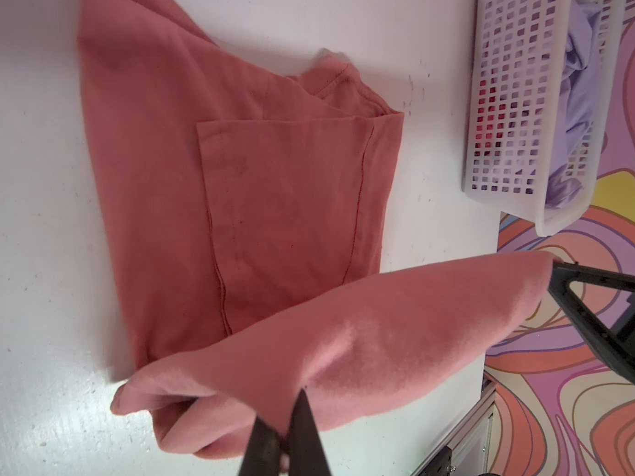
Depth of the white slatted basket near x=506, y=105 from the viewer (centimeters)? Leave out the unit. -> 40.6
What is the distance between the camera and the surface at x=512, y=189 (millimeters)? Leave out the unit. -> 418
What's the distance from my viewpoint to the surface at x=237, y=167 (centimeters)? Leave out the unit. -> 22.2
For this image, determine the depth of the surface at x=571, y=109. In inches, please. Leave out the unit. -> 20.5
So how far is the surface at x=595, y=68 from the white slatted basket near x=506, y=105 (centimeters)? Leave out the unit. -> 23.1
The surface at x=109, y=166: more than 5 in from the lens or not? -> yes
